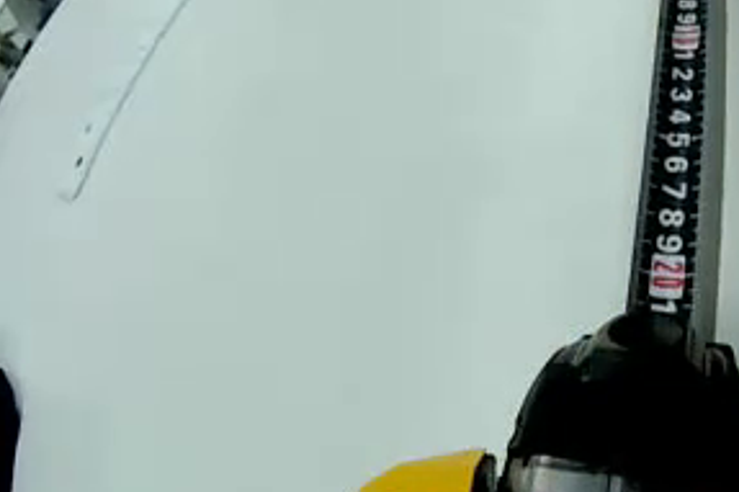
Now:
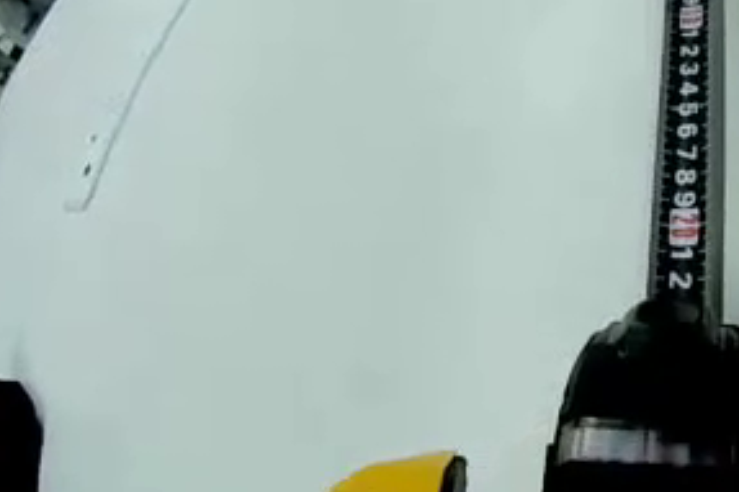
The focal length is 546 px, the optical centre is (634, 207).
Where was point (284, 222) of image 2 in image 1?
[271, 224]
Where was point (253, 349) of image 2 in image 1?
[232, 351]
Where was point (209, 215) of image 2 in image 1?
[199, 213]
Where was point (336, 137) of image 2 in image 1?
[328, 140]
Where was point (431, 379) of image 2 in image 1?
[408, 393]
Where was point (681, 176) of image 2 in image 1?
[679, 189]
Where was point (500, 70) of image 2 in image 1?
[498, 77]
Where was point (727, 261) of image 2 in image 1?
[725, 280]
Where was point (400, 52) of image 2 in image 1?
[398, 57]
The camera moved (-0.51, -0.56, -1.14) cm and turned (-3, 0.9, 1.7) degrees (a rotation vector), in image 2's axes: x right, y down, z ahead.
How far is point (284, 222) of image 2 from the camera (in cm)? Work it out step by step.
Same point in image 1: (271, 224)
Lens distortion: too large to triangulate
Estimated depth ≈ 22.6 cm
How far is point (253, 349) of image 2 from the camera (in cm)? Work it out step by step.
Same point in image 1: (232, 351)
Lens distortion: too large to triangulate
Estimated depth ≈ 20.0 cm
